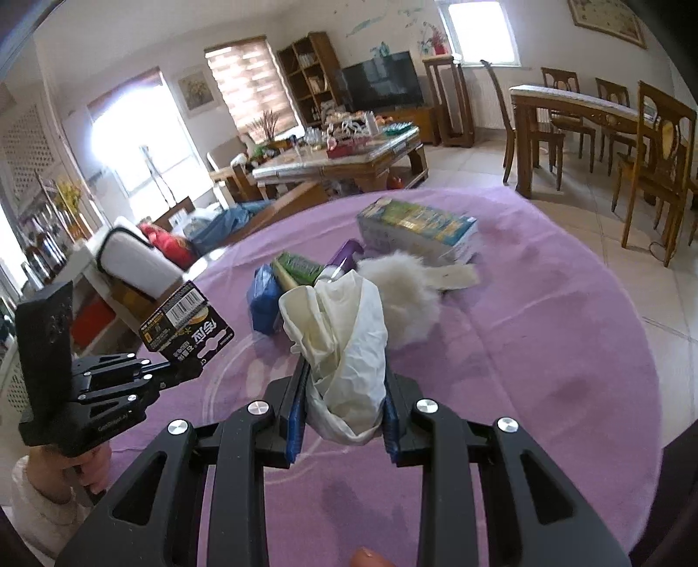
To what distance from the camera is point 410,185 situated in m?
1.889

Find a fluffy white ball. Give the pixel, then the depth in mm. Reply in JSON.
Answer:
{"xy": [406, 292], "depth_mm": 172}

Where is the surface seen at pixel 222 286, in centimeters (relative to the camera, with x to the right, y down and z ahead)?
(-16.5, -0.7, 34.2)

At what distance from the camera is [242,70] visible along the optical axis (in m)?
2.661

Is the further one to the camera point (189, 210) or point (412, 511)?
point (189, 210)

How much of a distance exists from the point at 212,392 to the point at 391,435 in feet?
0.663

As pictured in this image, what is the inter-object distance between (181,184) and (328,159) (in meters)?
2.214

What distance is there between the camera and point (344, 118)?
197.2 cm

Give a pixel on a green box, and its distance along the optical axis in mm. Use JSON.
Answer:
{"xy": [299, 266], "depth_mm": 281}

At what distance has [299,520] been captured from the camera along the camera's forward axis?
0.390 feet

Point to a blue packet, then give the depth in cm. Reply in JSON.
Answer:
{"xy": [262, 301], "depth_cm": 24.2}

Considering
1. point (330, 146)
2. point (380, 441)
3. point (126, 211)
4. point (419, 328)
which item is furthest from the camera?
point (126, 211)

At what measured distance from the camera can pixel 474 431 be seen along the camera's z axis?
0.068 m

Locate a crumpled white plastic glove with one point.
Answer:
(345, 332)

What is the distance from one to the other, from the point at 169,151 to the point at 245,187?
49.90 inches

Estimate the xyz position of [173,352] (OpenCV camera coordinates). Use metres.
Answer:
(-0.129, 0.046, 0.171)

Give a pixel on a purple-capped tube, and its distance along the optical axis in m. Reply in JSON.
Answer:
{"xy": [345, 257], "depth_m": 0.271}

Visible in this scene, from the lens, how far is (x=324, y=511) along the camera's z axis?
0.121 meters

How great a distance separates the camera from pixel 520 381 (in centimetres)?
14.0

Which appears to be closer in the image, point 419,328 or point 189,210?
point 419,328

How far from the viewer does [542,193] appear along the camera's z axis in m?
1.431

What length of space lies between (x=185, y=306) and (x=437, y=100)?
10.584 ft

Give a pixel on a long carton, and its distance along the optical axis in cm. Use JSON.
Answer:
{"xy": [419, 227], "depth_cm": 23.7}
